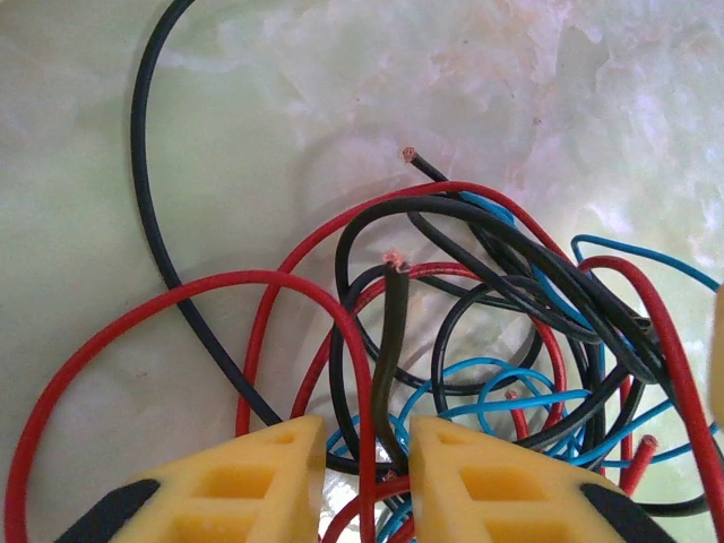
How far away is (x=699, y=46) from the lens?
0.832 feet

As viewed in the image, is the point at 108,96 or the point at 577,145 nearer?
the point at 108,96

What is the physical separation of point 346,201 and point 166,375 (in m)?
0.067

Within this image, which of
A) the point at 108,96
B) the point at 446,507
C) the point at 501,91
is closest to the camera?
the point at 446,507

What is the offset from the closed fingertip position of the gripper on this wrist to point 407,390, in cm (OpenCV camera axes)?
(1.2, 0.5, 3.4)

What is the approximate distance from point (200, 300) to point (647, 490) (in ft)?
0.571

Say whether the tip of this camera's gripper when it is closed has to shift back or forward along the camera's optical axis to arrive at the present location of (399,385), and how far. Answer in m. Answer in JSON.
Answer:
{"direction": "forward", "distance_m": 0.034}

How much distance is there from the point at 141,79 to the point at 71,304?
0.191 ft

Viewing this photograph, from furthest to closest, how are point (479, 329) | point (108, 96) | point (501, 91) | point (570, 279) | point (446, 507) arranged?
point (501, 91), point (479, 329), point (108, 96), point (570, 279), point (446, 507)

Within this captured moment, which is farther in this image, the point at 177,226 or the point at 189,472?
the point at 177,226

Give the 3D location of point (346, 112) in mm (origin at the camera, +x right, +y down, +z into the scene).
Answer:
(-5, -50, 139)

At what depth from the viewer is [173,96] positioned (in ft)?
0.380

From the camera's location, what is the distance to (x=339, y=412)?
107mm

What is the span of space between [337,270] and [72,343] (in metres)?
0.063

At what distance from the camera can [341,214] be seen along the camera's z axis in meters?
0.131

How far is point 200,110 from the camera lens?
0.388 ft

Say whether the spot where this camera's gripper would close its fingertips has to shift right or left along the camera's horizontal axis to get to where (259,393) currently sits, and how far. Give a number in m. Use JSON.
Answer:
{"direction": "left", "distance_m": 0.027}

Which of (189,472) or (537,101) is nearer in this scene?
(189,472)

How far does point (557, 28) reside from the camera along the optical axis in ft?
0.643

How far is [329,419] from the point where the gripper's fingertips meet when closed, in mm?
26

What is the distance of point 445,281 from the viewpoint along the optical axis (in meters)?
0.142

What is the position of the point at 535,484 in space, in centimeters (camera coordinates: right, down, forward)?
(2.6, 3.2, 6.6)

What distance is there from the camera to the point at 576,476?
6.6 cm

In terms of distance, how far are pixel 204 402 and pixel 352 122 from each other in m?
0.091

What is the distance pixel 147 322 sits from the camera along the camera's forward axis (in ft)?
0.338

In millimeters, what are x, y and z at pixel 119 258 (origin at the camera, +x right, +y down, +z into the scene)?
(-57, -3, 103)

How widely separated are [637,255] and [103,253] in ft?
0.603
